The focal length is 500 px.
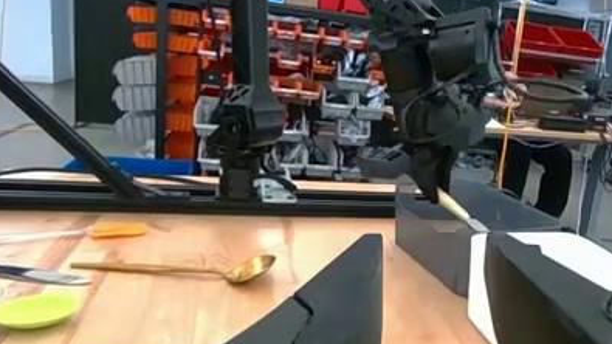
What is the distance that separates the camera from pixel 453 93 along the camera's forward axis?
533 mm

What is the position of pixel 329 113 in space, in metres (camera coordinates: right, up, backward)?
(0.118, 0.269, -2.337)

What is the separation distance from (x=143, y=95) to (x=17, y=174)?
2.073 metres

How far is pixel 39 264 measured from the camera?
562 mm

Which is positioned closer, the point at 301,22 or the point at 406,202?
the point at 406,202

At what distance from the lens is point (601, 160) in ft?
9.144

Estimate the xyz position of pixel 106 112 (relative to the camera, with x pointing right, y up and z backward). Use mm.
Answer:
(-1573, 481, -4321)

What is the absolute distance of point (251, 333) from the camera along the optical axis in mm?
66

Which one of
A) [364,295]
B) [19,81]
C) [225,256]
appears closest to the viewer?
[364,295]

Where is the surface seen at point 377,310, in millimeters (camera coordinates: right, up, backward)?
(13, -24, -88)

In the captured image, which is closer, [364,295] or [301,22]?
[364,295]

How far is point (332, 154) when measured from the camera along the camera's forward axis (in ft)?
8.121

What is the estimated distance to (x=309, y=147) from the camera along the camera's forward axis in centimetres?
246.9

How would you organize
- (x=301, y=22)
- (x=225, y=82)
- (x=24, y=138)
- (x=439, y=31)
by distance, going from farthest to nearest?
(x=24, y=138) → (x=225, y=82) → (x=301, y=22) → (x=439, y=31)

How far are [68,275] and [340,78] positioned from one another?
188.1 cm

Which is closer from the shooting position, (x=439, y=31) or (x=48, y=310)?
(x=48, y=310)

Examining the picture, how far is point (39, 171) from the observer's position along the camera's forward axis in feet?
2.712

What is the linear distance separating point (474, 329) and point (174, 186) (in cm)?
49.1

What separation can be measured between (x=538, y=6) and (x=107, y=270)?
5472 millimetres

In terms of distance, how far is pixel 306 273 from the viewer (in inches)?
22.45

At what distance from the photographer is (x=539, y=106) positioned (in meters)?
2.765

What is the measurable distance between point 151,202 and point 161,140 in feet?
6.970

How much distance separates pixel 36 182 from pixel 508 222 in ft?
2.109
